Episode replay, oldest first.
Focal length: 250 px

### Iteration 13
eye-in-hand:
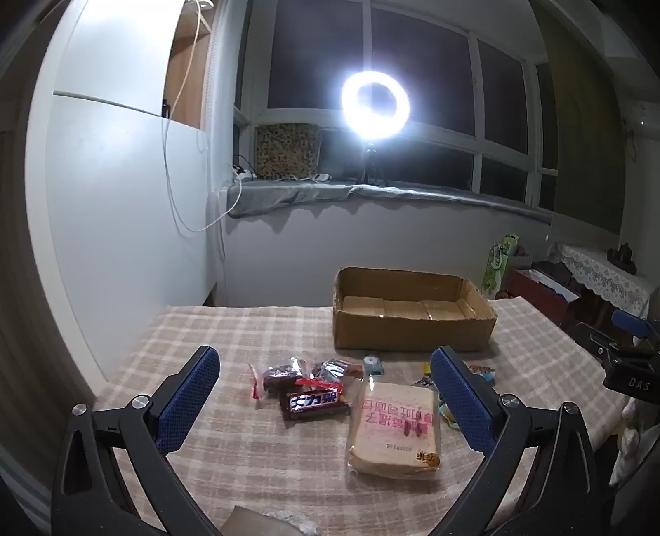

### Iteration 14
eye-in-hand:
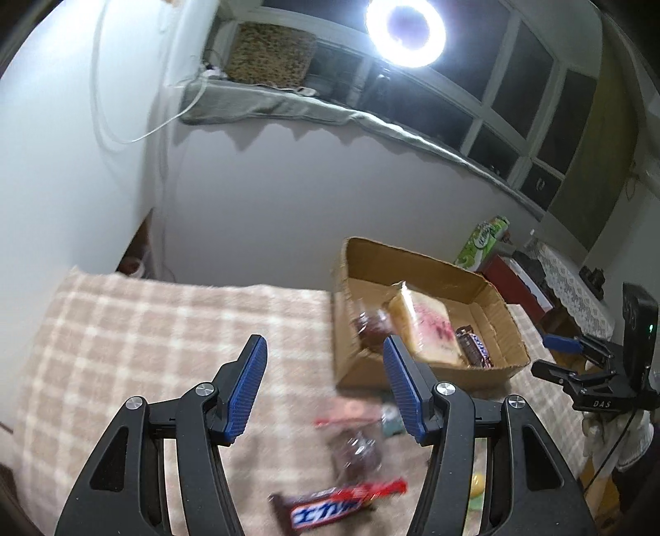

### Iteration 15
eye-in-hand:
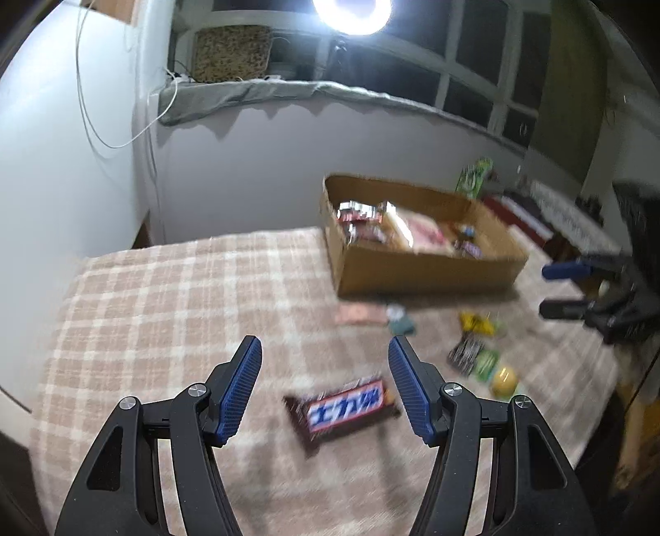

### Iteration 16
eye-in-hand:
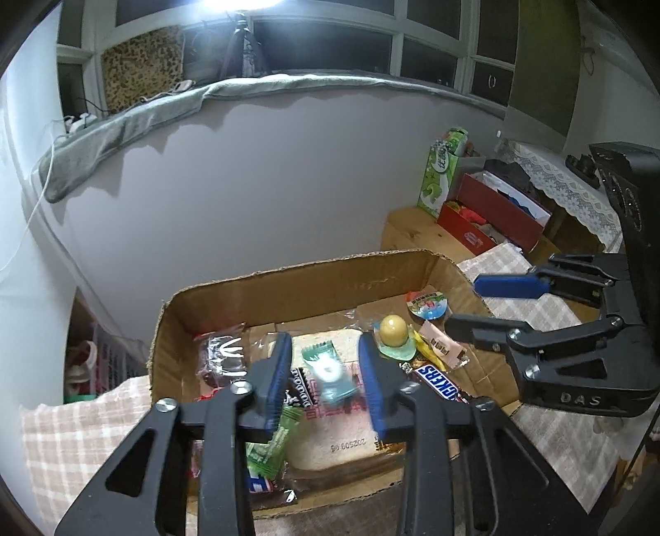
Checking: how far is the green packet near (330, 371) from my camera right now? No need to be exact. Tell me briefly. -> Roughly 16 centimetres from the viewpoint.
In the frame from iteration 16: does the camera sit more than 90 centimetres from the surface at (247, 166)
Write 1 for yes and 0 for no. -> 0
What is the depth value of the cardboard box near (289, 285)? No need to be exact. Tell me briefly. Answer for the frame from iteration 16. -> Its depth is about 21 centimetres.
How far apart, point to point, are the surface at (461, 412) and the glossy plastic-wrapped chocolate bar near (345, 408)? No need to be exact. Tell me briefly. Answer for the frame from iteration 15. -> Approximately 10 centimetres.
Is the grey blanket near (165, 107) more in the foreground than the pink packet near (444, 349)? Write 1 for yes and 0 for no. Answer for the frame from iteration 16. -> 0
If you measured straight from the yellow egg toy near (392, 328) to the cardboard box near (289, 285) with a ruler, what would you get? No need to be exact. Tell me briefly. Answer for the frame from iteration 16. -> Close to 10 centimetres.
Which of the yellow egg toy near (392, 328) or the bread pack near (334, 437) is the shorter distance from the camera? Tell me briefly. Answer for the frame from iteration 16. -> That would be the bread pack.
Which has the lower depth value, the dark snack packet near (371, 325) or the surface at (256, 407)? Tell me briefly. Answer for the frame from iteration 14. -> Pretty sure it's the surface at (256, 407).
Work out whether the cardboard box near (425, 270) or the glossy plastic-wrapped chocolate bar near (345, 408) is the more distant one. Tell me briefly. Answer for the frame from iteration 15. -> It's the cardboard box.
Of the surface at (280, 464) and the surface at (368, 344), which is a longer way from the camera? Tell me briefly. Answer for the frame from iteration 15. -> My answer is the surface at (368, 344).
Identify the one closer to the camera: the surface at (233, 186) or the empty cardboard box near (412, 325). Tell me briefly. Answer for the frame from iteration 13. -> The empty cardboard box near (412, 325).
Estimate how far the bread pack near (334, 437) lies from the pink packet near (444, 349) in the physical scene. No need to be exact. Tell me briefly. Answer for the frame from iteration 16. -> That's roughly 12 centimetres.
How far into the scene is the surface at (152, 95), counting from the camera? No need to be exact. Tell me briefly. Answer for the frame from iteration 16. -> About 65 centimetres from the camera.
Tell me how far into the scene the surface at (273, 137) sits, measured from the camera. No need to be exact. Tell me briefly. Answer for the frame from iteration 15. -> It's 59 centimetres away.
